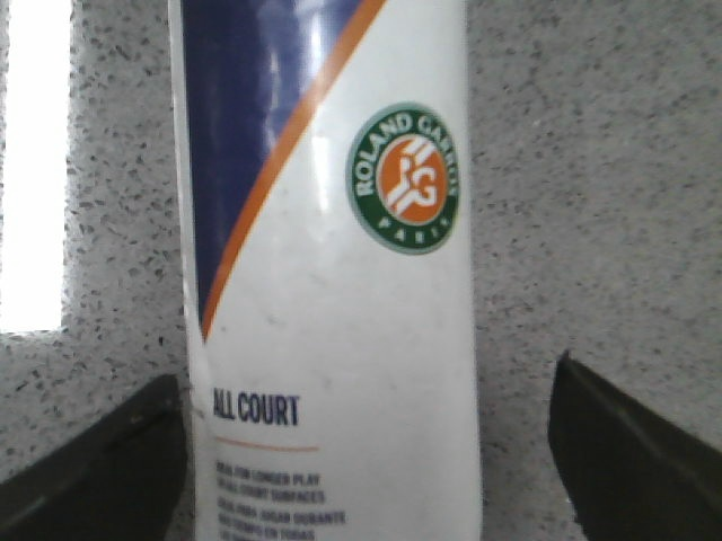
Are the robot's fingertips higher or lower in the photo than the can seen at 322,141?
lower
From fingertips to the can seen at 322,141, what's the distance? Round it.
0.06 m
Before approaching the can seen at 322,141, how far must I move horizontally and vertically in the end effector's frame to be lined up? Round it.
0.01 m to the left, then 0.05 m up
